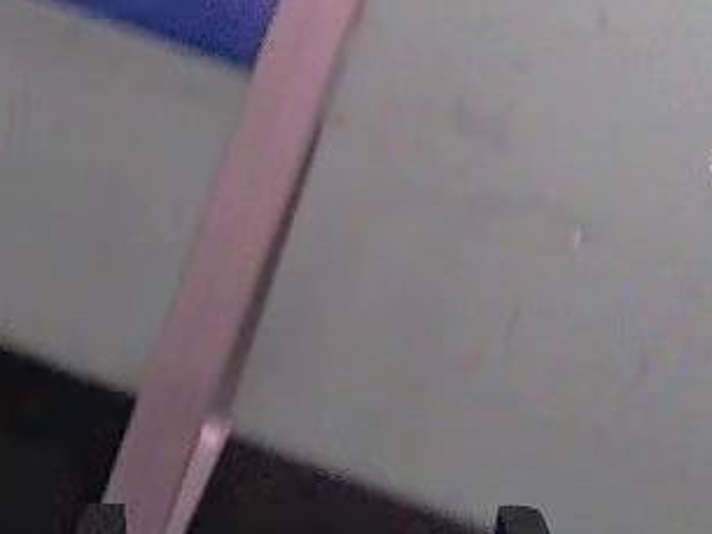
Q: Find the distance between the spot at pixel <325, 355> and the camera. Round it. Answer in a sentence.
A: The spot at pixel <325, 355> lies at roughly 17 inches from the camera.
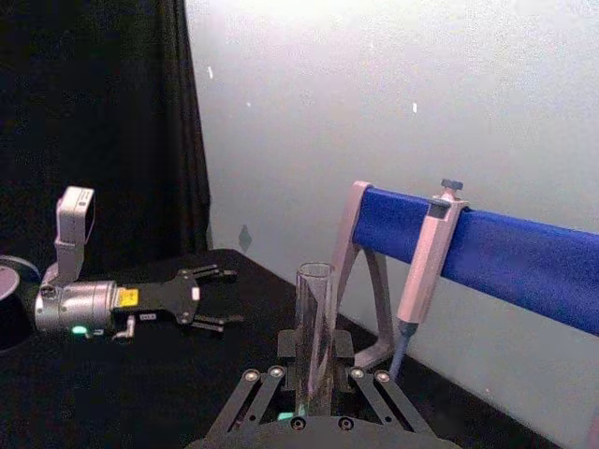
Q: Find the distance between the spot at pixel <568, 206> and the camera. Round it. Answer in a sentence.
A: The spot at pixel <568, 206> lies at roughly 14 inches from the camera.
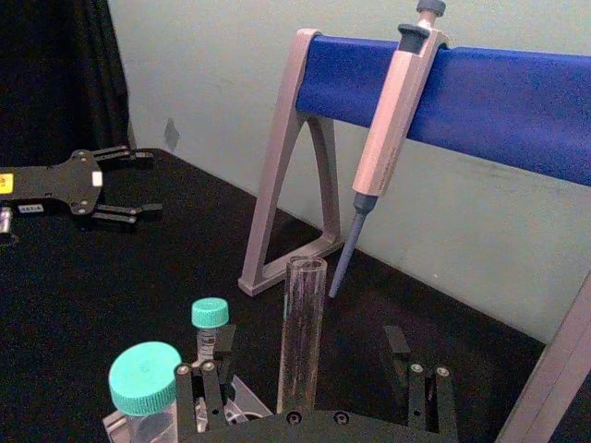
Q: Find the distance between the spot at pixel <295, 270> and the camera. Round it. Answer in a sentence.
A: The spot at pixel <295, 270> lies at roughly 6 inches from the camera.
